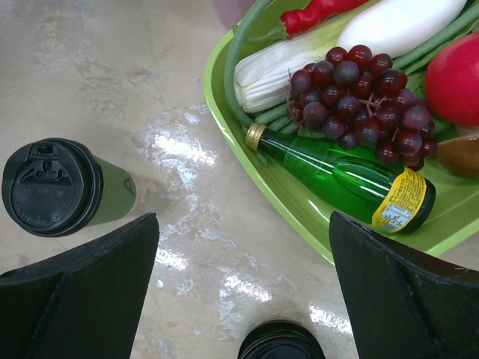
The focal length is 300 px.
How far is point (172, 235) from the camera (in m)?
0.354
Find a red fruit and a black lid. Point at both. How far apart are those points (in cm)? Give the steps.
Red fruit: pixel (451, 82), depth ≈ 24.0 cm
Black lid: pixel (52, 185), depth ≈ 25.2 cm
Gap in the image plane ≈ 34.7 cm
Depth gap = 25.2 - 24.0 = 1.2 cm
Total distance = √(gap in the image plane² + depth gap²) = √(34.7² + 1.2²) = 34.7 cm
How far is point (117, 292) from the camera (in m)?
0.102
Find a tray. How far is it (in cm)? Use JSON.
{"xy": [453, 221], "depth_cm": 26.2}
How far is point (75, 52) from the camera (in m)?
0.396
